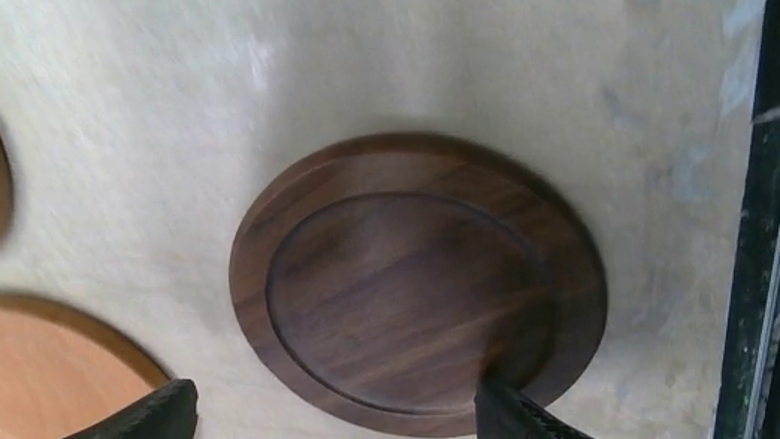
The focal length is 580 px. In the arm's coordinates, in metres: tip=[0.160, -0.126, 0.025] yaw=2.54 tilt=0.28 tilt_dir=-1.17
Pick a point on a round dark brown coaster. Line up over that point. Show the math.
Round dark brown coaster: at (405, 265)
Going straight down, the gripper lands at: (342, 372)
Error right in the picture: about 0.015 m
Error up in the picture: about 0.037 m
Picture right, in the arm's axes = (cos(yaw), sin(yaw)) = (cos(2.54), sin(2.54)) = (-0.824, 0.566)
Picture up, in the arm's axes = (-sin(yaw), cos(yaw)) = (-0.566, -0.824)
Move = error right * picture right + error up * picture up = 0.015 * (-0.824, 0.566) + 0.037 * (-0.566, -0.824) = (-0.033, -0.022) m
Target = tip + move = (0.160, -0.126) + (-0.033, -0.022) = (0.127, -0.148) m
Length of the move = sqrt((-0.033)^2 + (-0.022)^2) = 0.040 m
Lined up before the move (within 0.02 m)? 0.040 >= 0.02, so no
